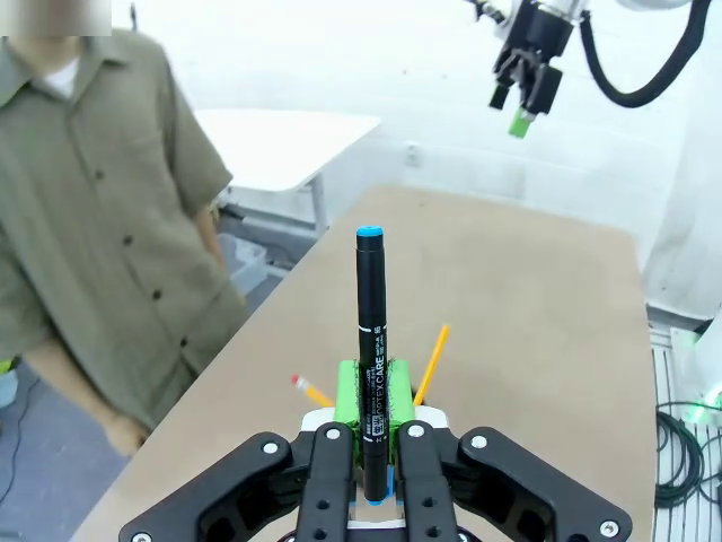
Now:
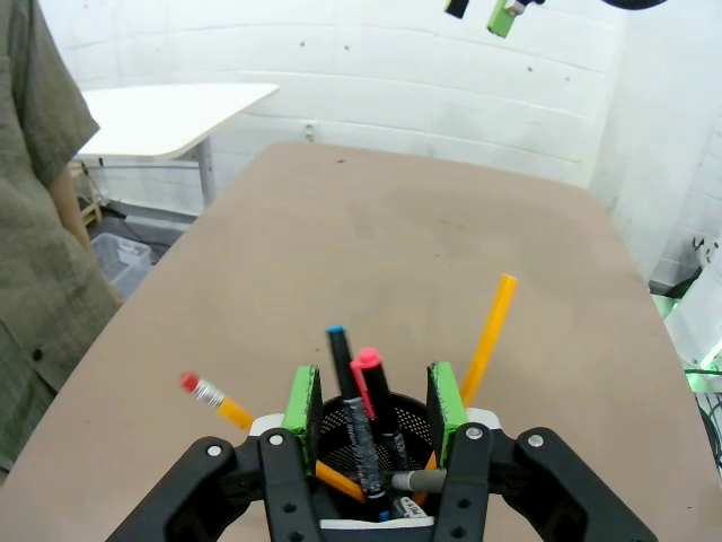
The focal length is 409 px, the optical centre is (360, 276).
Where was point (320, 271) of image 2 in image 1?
[392, 300]
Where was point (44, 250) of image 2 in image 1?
[194, 270]
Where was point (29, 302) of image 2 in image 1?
[182, 306]
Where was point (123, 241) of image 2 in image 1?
[241, 242]
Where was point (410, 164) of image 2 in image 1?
[477, 209]
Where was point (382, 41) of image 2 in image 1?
[476, 71]
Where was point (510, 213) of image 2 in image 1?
[550, 258]
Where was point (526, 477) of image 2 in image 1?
on the gripper
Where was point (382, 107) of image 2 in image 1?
[478, 133]
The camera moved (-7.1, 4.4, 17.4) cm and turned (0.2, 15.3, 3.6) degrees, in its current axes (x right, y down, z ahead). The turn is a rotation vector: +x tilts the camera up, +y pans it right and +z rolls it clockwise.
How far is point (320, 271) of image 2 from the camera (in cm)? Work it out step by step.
Match in image 1: (392, 300)
Lens distortion: small
With the camera's turn undone = (392, 300) rotated by (-0.2, -15.3, -3.6) degrees = (283, 303)
Parallax in x = 283 - 320 = -37 px
Pixels from centre = 283 - 360 = -77 px
Depth = (focal length · move right - pixels from centre · move ahead) / parallax = (409 · (-7.1) - (-77) · 17.4) / (-37) = (-2903.9 - (-1339.8)) / (-37) = -1564.1 / (-37) = 42.3 cm
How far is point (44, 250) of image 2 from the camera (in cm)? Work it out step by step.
Match in image 1: (194, 270)
Lens distortion: too large to triangulate
Depth ≈ 36.8 cm
